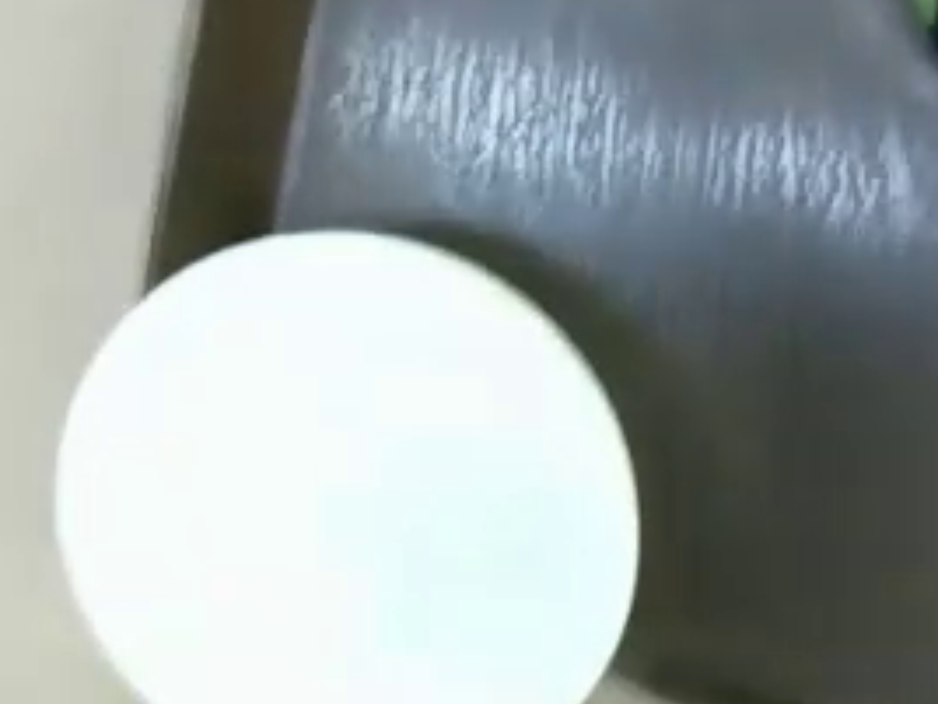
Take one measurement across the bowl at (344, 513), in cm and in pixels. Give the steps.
Actual size ≈ 11.3 cm
Edges: (54, 516), (638, 516)
Size in pixels = 638 - 54 = 584 px
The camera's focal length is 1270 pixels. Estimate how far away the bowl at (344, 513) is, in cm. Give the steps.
Depth = focal length · actual size / size in pixels = 1270 · 11.3 / 584 = 24.6 cm
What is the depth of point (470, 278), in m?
0.225
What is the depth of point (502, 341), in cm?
22.7
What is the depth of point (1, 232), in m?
0.287
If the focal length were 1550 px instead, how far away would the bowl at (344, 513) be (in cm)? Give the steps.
Depth = focal length · actual size / size in pixels = 1550 · 11.3 / 584 = 30.0 cm
